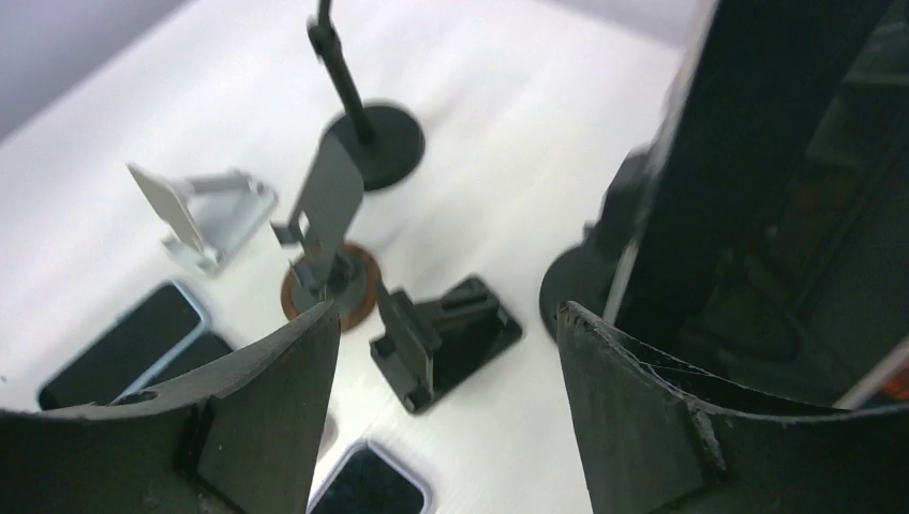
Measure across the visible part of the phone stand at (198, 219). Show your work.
Physical size ≈ 8.8 cm
Opposite edges: (195, 269), (201, 177)
Apparent size = √((201 − 195)² + (269 − 177)²) = 92 px
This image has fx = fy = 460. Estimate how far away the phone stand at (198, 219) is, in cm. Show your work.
Distance from the camera = focal length × physical size ÷ apparent size = 460 × 8.8 ÷ 92 = 44.0 cm
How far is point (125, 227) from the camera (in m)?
0.49
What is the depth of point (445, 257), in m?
0.42
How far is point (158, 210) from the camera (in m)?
0.42
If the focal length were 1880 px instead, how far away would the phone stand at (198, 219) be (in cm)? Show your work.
Distance from the camera = focal length × physical size ÷ apparent size = 1880 × 8.8 ÷ 92 = 179.8 cm
